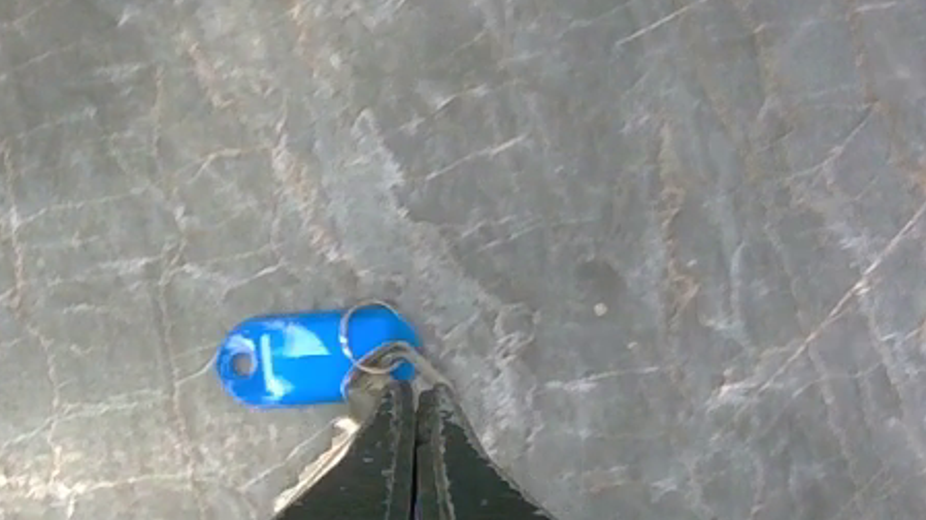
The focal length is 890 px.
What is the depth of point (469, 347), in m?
0.223
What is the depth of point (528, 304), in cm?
22.4
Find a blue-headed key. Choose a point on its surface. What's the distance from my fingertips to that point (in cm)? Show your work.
Where the fingertips would meet: pixel (417, 400), depth ≈ 15.0 cm
Blue-headed key: pixel (283, 362), depth ≈ 21.4 cm
Forward = object depth - fingertip depth = 21.4 - 15.0 = 6.4 cm
Right of the fingertips ≈ -3.3 cm
Down from the fingertips ≈ -0.2 cm
Distance = sqrt(forward^2 + right^2 + down^2) = sqrt(6.4^2 + (-3.3)^2 + (-0.2)^2) = 7.2 cm
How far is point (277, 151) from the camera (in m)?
0.220
